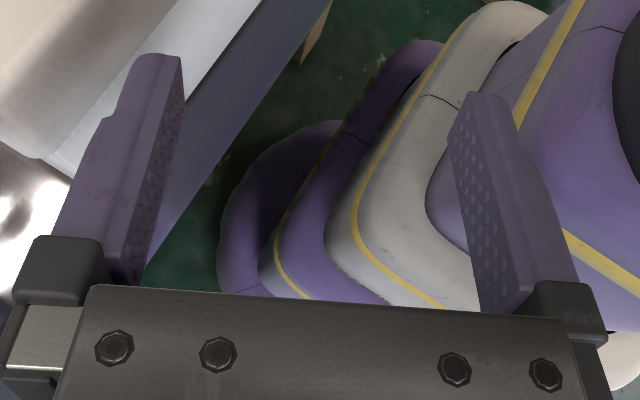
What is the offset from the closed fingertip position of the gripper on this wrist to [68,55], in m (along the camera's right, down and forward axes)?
(-0.057, -0.007, -0.014)

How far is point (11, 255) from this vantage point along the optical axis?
8.09 inches

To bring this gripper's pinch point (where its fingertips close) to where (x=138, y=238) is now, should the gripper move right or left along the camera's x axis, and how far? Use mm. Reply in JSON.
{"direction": "left", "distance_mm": 34}

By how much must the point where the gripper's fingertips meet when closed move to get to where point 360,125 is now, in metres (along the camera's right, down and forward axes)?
(0.033, -0.037, 0.294)

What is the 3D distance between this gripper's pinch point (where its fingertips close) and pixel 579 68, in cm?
12.1

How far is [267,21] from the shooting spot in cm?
26.9

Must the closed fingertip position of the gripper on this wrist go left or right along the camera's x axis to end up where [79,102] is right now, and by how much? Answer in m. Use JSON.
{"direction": "left", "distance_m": 0.063}

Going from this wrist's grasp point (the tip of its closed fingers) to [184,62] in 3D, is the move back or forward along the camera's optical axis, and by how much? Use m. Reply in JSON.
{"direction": "forward", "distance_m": 0.071}

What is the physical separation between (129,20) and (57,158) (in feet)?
0.160

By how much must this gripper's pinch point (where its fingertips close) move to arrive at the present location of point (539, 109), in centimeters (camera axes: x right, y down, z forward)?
(8.5, -1.0, 7.0)

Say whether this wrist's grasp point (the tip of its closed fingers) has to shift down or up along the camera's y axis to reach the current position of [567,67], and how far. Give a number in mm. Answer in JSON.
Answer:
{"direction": "up", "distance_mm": 27}

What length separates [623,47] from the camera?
0.191 m

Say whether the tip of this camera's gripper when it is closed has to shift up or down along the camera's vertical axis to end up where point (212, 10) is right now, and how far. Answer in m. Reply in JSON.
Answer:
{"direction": "up", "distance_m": 0.047}

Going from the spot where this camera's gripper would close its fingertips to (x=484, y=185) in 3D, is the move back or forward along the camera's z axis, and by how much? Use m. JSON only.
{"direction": "back", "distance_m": 0.018}

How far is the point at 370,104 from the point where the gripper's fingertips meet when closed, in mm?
308

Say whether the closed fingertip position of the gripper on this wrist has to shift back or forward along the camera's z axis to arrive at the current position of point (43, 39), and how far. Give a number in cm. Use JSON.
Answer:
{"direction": "back", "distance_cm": 2.3}

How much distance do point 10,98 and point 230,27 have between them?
0.136 metres

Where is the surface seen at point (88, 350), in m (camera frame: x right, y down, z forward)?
(-0.029, 0.019, 0.063)

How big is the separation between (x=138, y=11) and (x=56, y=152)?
4.8 centimetres

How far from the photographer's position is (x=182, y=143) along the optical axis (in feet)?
0.834
